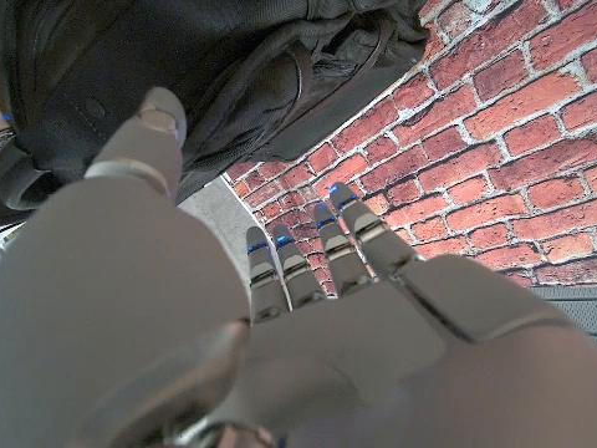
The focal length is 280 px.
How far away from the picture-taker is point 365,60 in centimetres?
30.3

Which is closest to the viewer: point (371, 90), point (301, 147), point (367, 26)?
point (367, 26)

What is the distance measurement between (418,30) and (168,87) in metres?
0.337

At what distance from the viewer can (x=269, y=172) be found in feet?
3.618

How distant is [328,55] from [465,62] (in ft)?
1.625

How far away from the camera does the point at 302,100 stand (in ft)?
0.734

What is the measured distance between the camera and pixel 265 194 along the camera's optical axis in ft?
3.828

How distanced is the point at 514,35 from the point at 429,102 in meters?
0.170

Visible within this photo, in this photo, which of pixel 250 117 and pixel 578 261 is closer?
pixel 250 117

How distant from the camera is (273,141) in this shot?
0.444 m

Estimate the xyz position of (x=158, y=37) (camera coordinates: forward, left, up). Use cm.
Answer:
(15.5, 7.9, 9.6)

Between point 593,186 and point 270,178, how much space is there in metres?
0.897

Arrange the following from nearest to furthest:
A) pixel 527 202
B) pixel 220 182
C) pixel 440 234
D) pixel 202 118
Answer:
pixel 202 118 < pixel 527 202 < pixel 440 234 < pixel 220 182

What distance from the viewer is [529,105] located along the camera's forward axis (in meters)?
0.584

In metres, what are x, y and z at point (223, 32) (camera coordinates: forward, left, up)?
(0.166, 0.045, 0.105)

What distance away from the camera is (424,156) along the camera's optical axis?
73.6cm

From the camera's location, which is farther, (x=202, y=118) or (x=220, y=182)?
(x=220, y=182)

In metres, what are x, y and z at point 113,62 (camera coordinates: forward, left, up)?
(0.156, 0.105, 0.084)

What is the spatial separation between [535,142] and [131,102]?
0.756 meters

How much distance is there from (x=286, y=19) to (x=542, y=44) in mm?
598

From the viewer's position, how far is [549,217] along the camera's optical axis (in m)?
0.666

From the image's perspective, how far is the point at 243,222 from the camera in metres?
1.211

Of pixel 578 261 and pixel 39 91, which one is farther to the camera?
pixel 578 261
